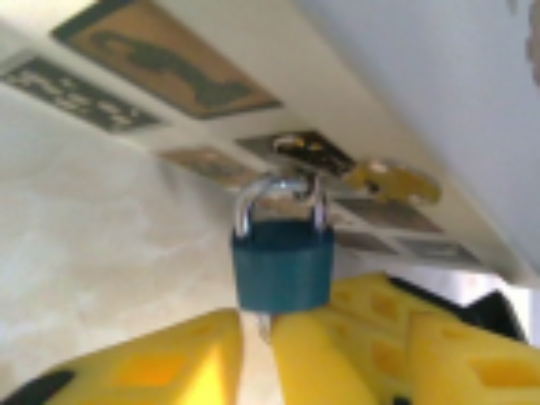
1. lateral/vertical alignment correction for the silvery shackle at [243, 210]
19 mm to the left, then 26 mm up.
